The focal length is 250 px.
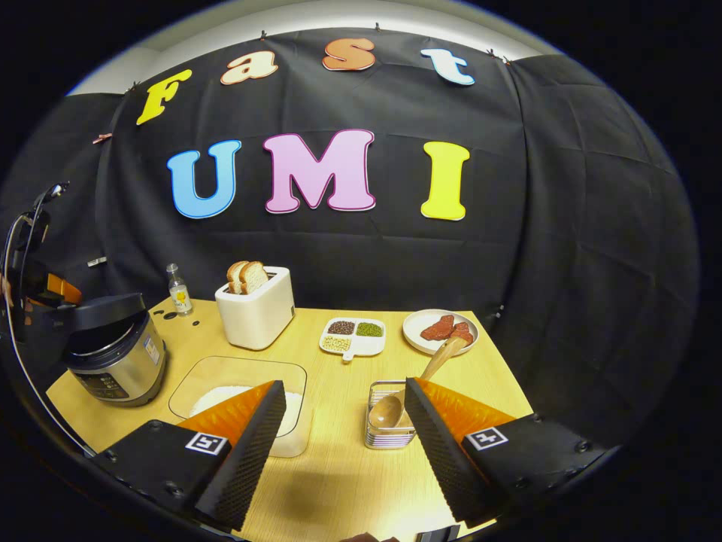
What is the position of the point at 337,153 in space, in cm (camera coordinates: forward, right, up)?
(70.0, -7.0, 43.7)

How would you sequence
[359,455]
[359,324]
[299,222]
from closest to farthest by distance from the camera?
1. [359,455]
2. [359,324]
3. [299,222]

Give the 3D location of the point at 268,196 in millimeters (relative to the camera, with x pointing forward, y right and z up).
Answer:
(730, -306, 284)

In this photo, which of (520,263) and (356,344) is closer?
(356,344)

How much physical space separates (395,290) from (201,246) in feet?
2.48

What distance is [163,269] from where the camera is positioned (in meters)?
0.77

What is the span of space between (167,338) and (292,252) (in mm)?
534

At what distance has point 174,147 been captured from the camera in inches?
24.23

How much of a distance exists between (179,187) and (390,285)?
3.018ft

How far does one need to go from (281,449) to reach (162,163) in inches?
44.28

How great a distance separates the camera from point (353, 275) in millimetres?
837

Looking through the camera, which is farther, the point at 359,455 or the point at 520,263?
the point at 520,263

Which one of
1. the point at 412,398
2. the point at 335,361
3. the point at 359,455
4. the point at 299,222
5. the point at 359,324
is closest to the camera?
the point at 412,398

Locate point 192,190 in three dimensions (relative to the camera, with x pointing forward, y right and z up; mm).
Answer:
(688, -619, 347)

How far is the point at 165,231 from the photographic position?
72.2cm

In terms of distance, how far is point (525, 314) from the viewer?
774 millimetres

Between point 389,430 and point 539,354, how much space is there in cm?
76.8

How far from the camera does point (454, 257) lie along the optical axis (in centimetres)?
84.0

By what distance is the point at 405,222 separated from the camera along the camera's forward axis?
0.79 m

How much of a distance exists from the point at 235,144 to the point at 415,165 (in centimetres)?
63.6

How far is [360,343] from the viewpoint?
0.56 m

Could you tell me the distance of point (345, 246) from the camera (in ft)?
2.64

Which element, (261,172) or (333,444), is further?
(261,172)
